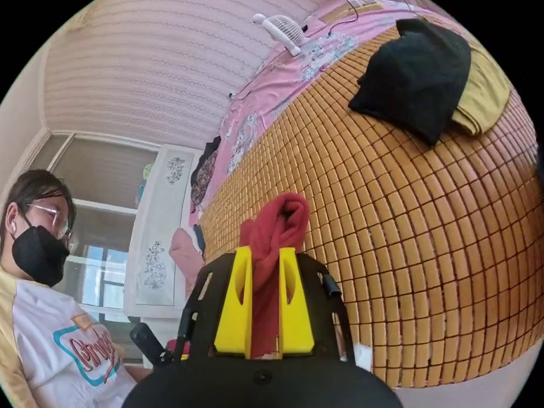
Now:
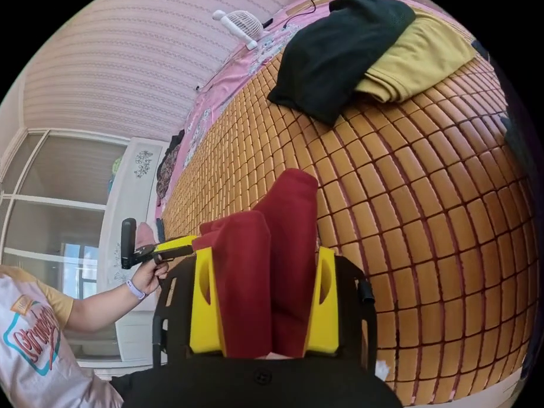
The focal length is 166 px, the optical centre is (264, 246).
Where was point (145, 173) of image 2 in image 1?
[177, 179]
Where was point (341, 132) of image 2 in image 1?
[439, 153]
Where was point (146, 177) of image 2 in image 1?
[179, 183]
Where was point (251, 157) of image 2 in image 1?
[338, 163]
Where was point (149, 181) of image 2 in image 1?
[182, 187]
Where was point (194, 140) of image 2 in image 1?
[239, 145]
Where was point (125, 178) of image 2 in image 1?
[157, 184]
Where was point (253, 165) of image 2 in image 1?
[344, 172]
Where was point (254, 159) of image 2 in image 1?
[343, 165]
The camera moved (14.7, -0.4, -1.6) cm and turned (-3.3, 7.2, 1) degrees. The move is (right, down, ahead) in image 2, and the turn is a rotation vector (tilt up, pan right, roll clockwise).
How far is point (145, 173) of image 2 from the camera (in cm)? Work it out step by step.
In image 1: (177, 179)
Lens distortion: too large to triangulate
Estimated depth: about 139.6 cm
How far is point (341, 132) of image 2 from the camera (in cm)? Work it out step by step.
In image 1: (439, 153)
Lens distortion: too large to triangulate
Estimated depth: about 18.1 cm
